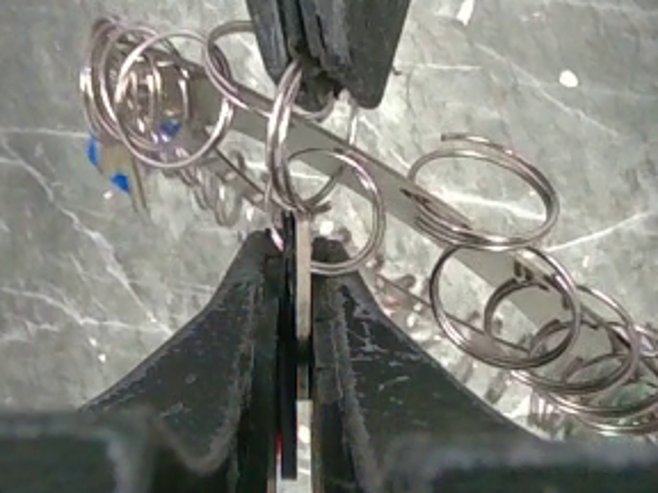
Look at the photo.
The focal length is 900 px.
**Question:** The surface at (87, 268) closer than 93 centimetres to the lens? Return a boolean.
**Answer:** true

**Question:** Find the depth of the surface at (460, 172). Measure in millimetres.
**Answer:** 500 millimetres

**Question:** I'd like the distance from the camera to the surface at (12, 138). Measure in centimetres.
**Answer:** 53.8 centimetres

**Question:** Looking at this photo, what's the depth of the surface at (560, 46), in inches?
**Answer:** 19.9 inches

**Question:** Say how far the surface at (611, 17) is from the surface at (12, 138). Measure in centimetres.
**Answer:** 36.2 centimetres

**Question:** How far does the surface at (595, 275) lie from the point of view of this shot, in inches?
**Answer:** 19.0 inches

